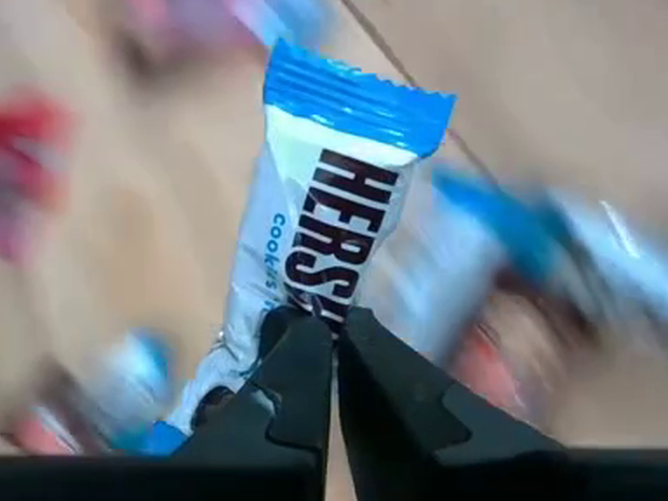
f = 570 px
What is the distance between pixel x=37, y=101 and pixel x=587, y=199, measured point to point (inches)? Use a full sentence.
The direct distance between pixel x=37, y=101 and pixel x=587, y=199 works out to 12.1 inches.
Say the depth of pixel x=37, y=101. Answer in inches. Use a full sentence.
The distance from the camera to pixel x=37, y=101 comes out to 13.0 inches.
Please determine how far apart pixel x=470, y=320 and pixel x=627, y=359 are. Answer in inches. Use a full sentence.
Between pixel x=470, y=320 and pixel x=627, y=359, the distance is 1.8 inches.
